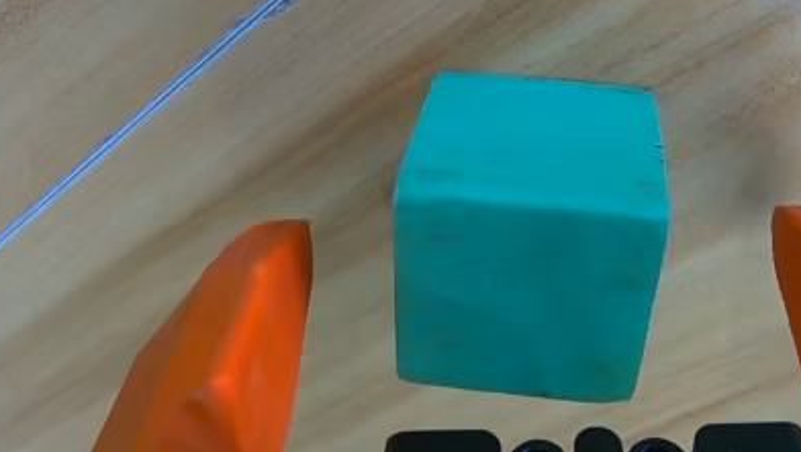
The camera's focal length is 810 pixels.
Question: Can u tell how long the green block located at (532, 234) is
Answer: 5.5 centimeters

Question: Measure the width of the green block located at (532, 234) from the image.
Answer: 3.9 centimeters

